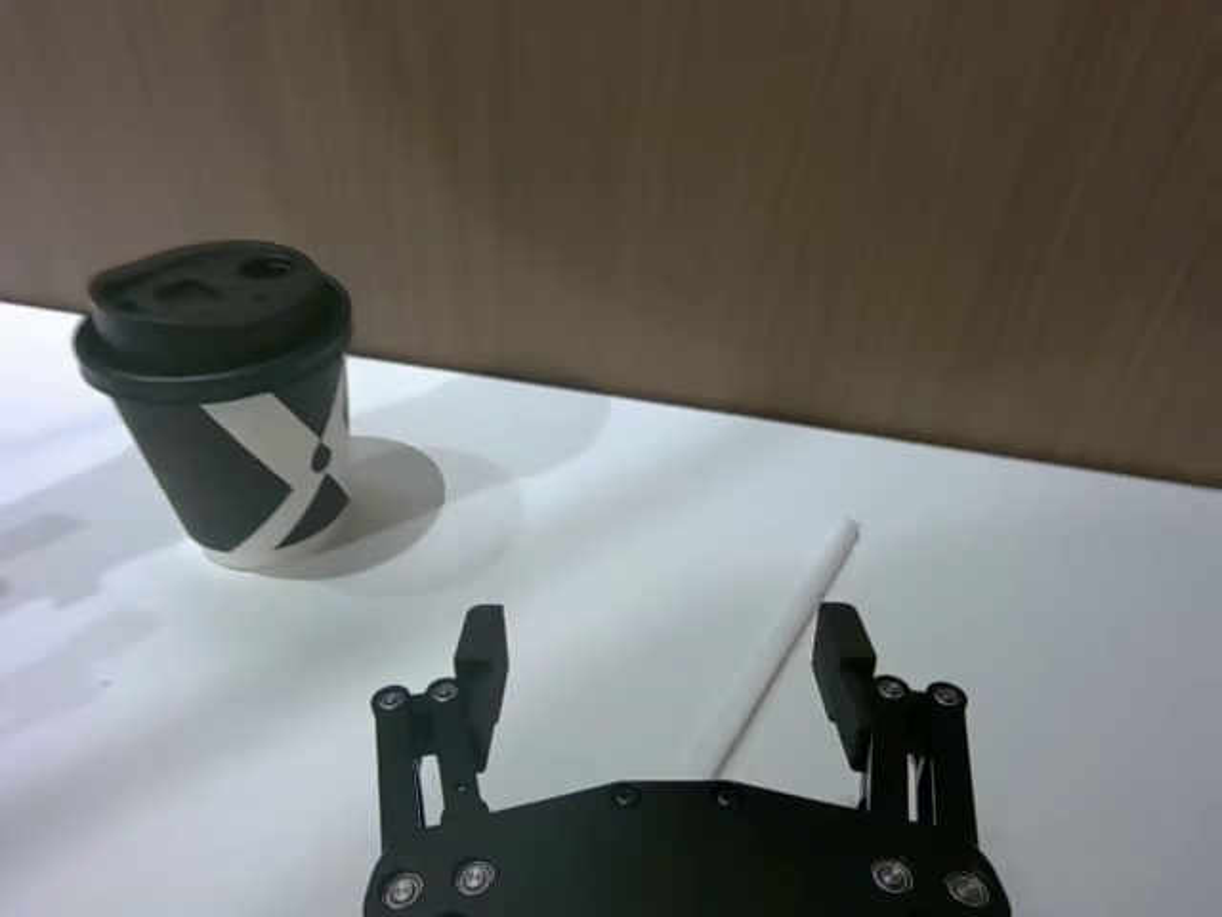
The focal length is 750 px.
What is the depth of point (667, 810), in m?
0.110
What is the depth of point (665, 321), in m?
0.386
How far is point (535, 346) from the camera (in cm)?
41.0
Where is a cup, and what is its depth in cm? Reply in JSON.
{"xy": [214, 342], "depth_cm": 23.3}
